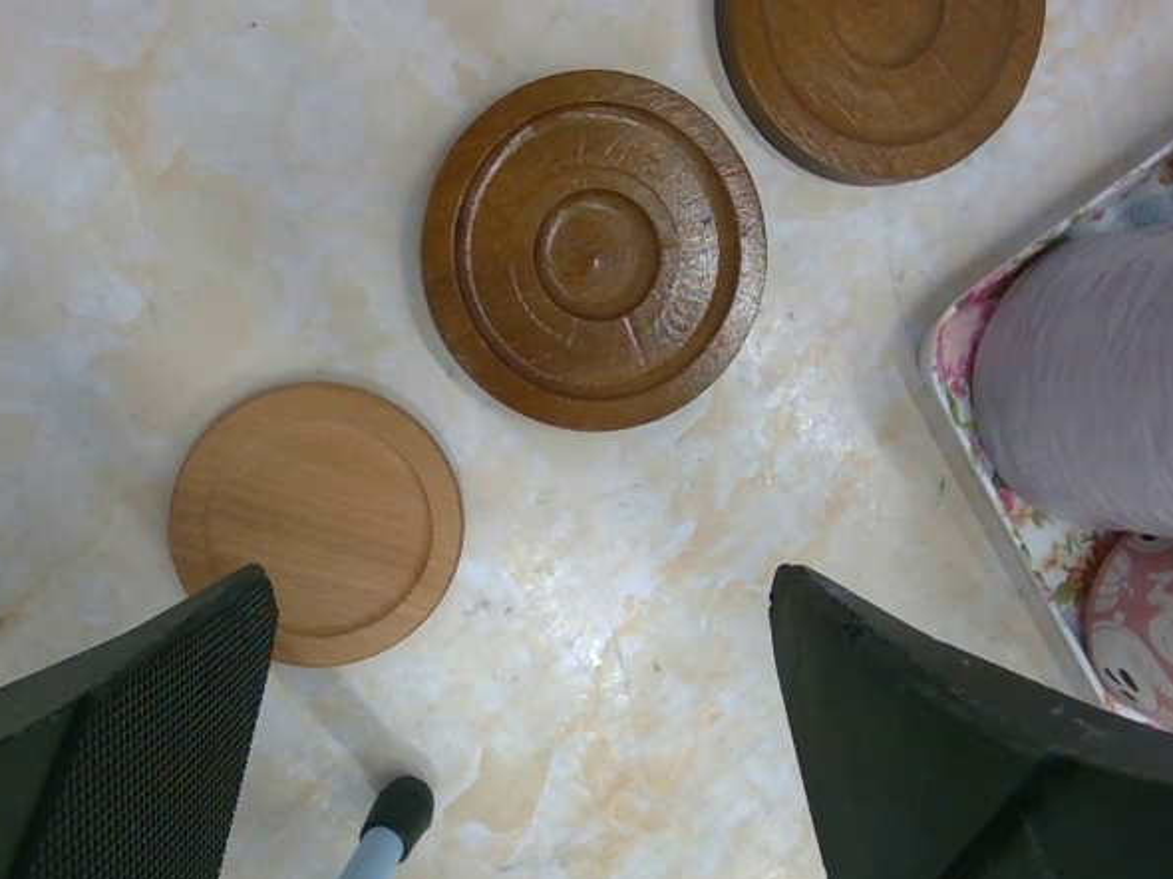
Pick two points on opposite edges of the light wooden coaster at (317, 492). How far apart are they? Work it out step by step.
Real size ≈ 8.9 cm
Edge pixels: (205, 432), (435, 607)
Size in pixels = sqrt((435 - 205)^2 + (607 - 432)^2) = 289 px
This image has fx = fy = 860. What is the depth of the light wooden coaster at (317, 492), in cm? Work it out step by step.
Distance = focal length * real size / size in pixels = 860 * 8.9 / 289 = 26.5 cm
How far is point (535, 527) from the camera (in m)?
0.286
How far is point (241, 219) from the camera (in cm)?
25.9
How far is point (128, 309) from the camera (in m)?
0.257
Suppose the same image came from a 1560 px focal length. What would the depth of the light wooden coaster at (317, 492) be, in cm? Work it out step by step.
Distance = focal length * real size / size in pixels = 1560 * 8.9 / 289 = 48.0 cm
